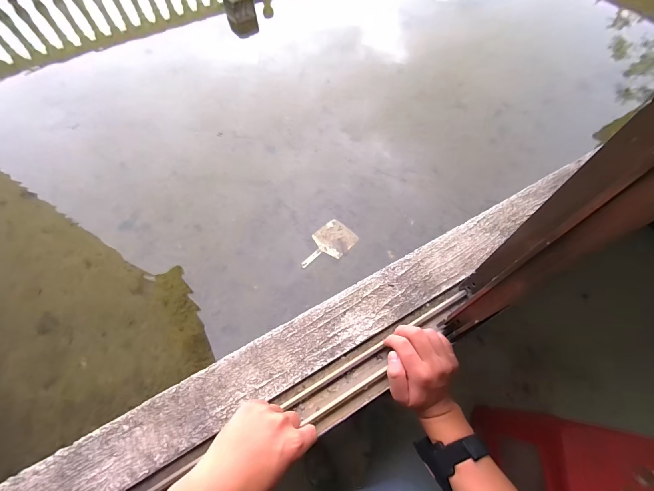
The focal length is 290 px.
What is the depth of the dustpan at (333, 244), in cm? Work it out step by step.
Edge pixels: (301, 267), (348, 228)
Actual span ≈ 34.8 cm
Apparent span = √((348 − 301)² + (267 − 228)²) = 61 px
Distance = focal length × actual span / apparent span = 290 × 34.8 / 61 = 165.4 cm
